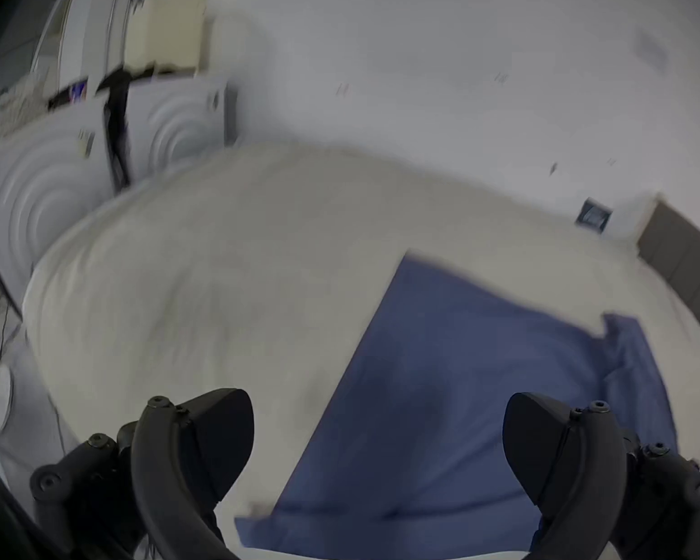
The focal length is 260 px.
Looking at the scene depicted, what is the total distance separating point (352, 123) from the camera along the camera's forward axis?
1022 mm

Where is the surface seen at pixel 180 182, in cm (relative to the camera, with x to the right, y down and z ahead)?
(-50.8, -27.5, 62.6)

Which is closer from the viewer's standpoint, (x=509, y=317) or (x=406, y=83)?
(x=509, y=317)

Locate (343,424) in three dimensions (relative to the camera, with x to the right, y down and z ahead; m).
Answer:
(-0.010, 0.148, 0.240)

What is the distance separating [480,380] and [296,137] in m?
1.288

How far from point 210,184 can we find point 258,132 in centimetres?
79.5

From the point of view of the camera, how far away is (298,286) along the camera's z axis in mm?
379

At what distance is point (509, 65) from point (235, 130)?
4.616 ft

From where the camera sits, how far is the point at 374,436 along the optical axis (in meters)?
0.231

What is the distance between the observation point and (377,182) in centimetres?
74.2

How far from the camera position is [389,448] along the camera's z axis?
0.223 metres

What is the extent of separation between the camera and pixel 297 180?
2.241 ft

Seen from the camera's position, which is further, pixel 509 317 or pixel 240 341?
pixel 509 317

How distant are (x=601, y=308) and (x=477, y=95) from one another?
35.06 inches

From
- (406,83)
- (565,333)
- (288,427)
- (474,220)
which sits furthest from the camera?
(406,83)

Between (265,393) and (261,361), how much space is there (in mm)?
41

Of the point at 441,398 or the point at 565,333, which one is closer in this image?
the point at 441,398

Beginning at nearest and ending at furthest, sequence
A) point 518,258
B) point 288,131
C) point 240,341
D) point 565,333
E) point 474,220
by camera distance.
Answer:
point 240,341 → point 565,333 → point 518,258 → point 474,220 → point 288,131

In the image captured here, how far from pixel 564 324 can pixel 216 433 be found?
0.515m

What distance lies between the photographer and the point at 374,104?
93.7cm

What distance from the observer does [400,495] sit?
0.610 ft

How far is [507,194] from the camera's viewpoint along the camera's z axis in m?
0.945

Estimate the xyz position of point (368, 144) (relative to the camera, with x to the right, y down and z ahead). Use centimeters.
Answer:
(6.9, -61.0, 105.7)
